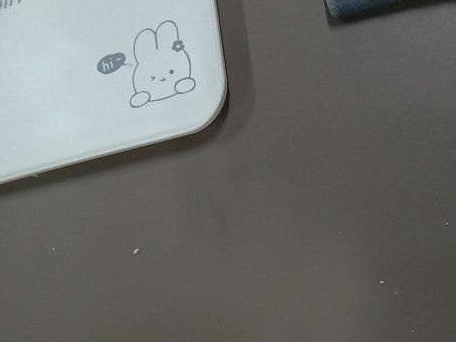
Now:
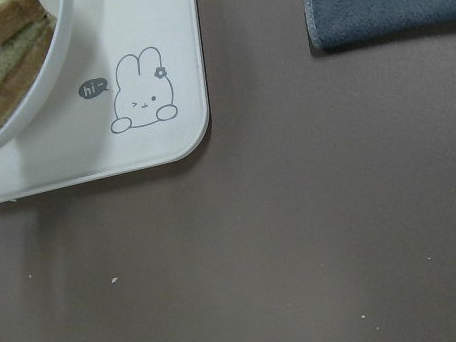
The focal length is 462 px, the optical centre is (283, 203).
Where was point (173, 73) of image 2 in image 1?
[190, 46]
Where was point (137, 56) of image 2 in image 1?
[154, 30]
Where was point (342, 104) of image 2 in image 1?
[359, 72]
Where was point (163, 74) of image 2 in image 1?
[180, 47]
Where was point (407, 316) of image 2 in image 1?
[425, 280]
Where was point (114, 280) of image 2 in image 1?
[136, 251]
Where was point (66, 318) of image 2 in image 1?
[89, 289]
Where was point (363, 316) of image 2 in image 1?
[381, 281]
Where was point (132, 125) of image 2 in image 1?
[151, 99]
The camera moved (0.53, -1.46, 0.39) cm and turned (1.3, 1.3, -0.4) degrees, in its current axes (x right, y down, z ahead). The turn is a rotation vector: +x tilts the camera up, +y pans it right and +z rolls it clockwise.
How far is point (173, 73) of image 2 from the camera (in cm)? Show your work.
Same point in image 1: (190, 46)
Lens distortion: small
With the camera's turn undone = (190, 46) rotated by (-1.3, -1.3, 0.4) degrees = (181, 56)
Disparity in y = 56 − 73 = -17 px
Pixels from centre = 56 − 203 = -147 px
Depth = (focal length × move down − pixels from centre × move ahead) ÷ disparity = (462 × (-1.46) − (-147) × 0.39) ÷ (-17) = (-674.52 − (-57.33)) ÷ (-17) = -617.19 ÷ (-17) = 36.3 cm
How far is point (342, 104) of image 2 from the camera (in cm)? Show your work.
Same point in image 1: (359, 72)
Lens distortion: small
With the camera's turn undone = (359, 72) rotated by (-1.3, -1.3, 0.4) degrees = (349, 84)
Disparity in y = 84 − 104 = -20 px
Pixels from centre = 84 − 203 = -119 px
Depth = (focal length × move down − pixels from centre × move ahead) ÷ disparity = (462 × (-1.46) − (-119) × 0.39) ÷ (-20) = (-674.52 − (-46.41)) ÷ (-20) = -628.11 ÷ (-20) = 31.4 cm
